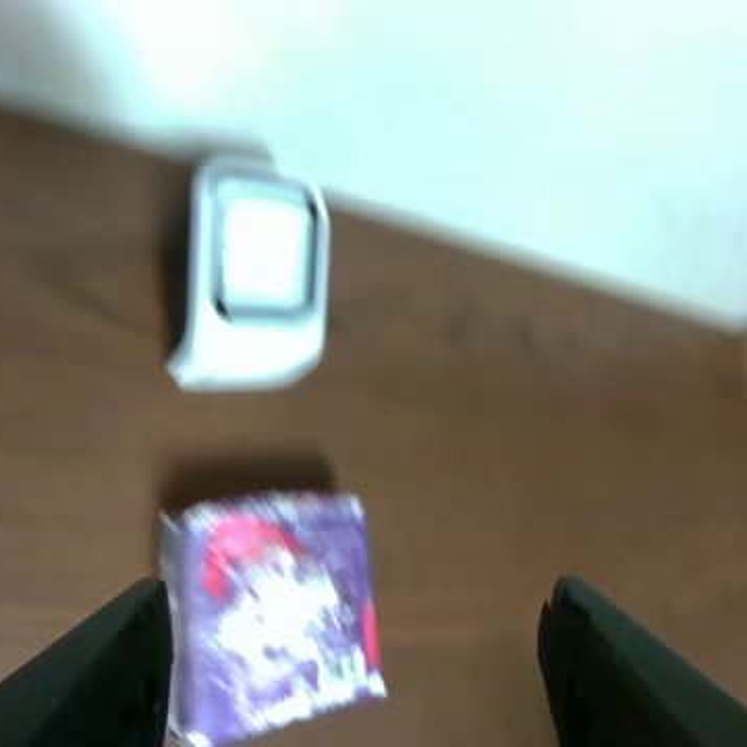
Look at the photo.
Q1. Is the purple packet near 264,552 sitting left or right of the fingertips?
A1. Left

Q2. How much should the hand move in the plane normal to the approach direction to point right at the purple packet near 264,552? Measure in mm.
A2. 50 mm left, then 182 mm down

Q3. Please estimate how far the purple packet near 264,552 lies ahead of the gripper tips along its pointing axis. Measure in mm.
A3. 222 mm

